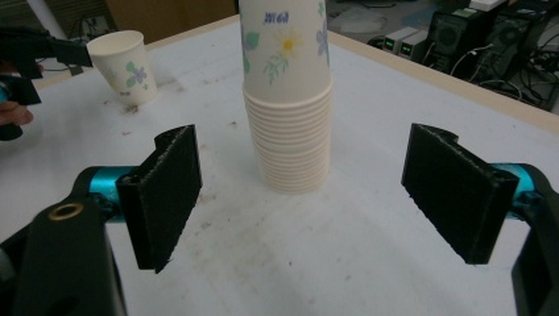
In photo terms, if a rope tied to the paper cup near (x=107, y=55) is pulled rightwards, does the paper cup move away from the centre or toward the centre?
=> toward the centre
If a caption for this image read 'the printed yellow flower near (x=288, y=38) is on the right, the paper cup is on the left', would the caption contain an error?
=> no
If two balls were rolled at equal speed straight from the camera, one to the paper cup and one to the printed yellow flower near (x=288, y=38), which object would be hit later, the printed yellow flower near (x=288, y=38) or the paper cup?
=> the paper cup
